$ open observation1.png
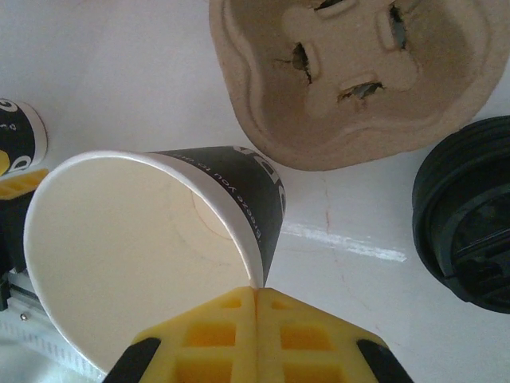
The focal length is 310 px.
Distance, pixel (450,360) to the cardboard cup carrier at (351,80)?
7.7 in

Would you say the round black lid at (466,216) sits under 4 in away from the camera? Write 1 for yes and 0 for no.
0

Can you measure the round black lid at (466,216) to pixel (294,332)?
4.3 in

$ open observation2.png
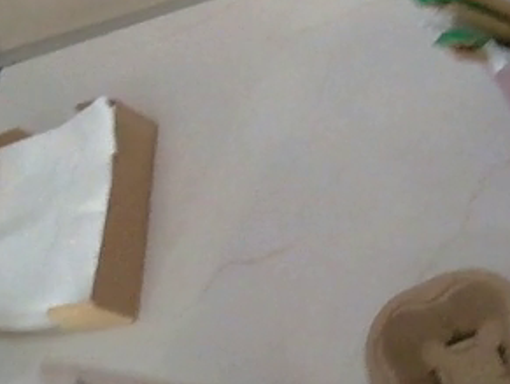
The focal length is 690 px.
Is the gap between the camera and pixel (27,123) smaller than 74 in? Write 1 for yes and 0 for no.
1

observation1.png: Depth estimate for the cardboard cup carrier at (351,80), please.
6.2 in

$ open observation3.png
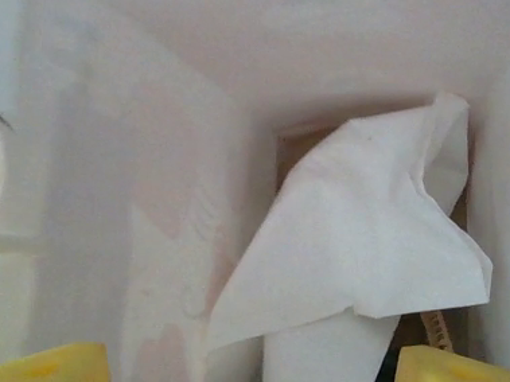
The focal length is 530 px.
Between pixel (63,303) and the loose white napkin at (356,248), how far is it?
5.6 in

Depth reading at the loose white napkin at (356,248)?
9.1 in

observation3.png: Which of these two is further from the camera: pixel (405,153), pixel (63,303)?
pixel (405,153)

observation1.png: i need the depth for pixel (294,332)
2.8 in

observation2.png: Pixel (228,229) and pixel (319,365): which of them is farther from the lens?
pixel (228,229)

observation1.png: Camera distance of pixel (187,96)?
8.9 in

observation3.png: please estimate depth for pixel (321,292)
9.1 in

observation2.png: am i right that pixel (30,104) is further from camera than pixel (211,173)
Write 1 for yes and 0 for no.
1

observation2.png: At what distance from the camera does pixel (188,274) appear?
24.3 in

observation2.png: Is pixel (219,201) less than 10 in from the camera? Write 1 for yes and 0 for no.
0

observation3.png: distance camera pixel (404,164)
8.9 in

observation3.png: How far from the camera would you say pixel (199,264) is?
7.9 in

